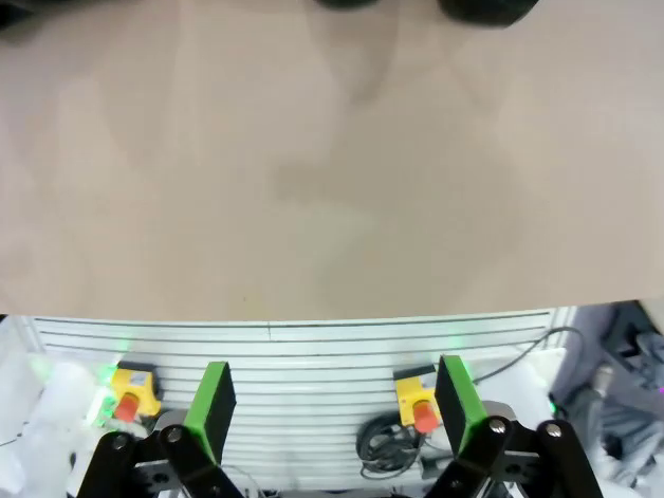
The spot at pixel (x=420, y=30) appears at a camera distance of 282 millimeters.
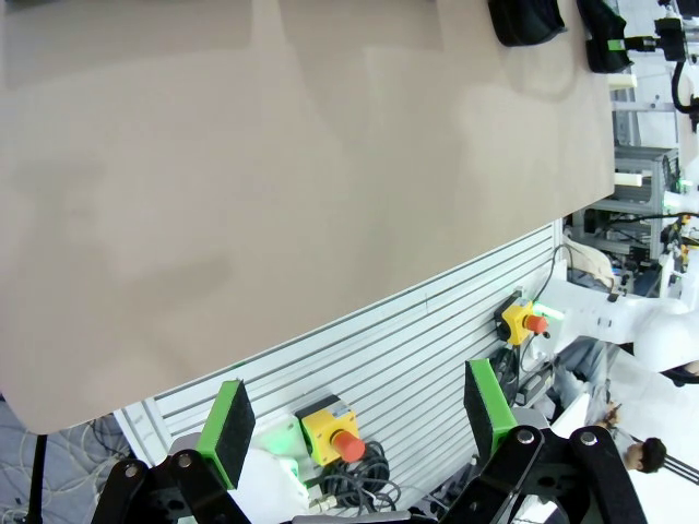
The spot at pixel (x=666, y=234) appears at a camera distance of 1969 millimeters.
